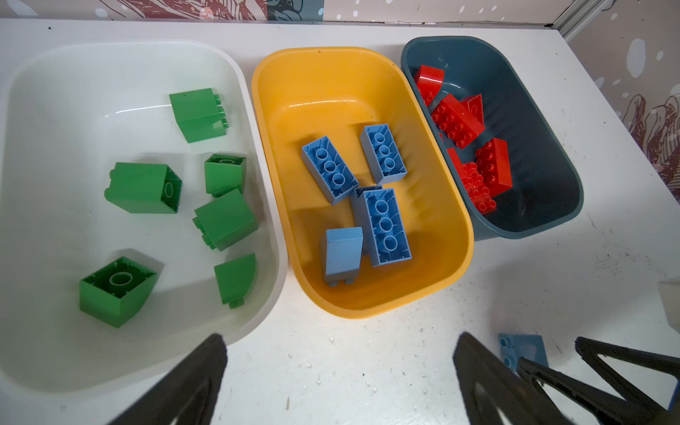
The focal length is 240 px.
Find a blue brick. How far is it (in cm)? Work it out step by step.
Position in the image: (336, 180)
Edge pixels: (314, 179), (342, 160)
Apparent size = √((342 - 314)² + (179 - 160)²) = 34 px
Actual size ≈ 3.7 cm
Depth = focal length · actual size / apparent size = 240 · 3.7 / 34 = 26.1 cm
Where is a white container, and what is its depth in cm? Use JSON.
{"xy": [90, 115], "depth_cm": 22.5}
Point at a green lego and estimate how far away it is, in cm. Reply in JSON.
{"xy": [117, 288], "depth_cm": 17.7}
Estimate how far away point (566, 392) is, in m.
0.172
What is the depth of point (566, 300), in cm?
29.0
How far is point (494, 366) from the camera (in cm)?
7.4
